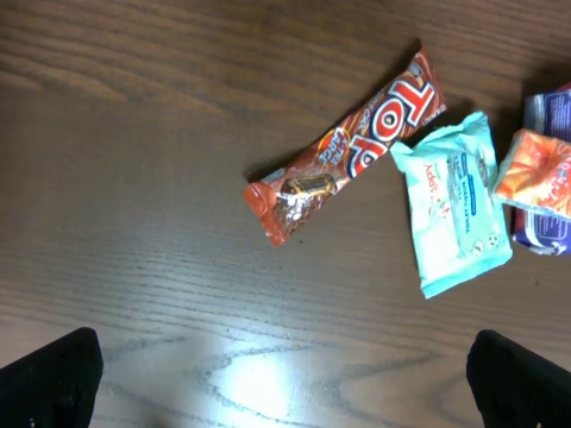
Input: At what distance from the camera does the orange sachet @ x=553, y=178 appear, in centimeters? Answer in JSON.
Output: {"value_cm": 25.6}
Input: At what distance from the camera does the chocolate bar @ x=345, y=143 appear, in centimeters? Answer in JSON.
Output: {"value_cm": 29.2}
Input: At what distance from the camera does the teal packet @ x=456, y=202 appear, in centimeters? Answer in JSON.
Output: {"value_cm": 28.6}
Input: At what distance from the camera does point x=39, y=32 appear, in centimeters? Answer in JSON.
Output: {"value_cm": 27.2}
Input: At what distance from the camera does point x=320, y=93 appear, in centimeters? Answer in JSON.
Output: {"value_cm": 29.9}
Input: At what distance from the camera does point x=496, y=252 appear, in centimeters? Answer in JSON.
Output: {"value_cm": 30.5}
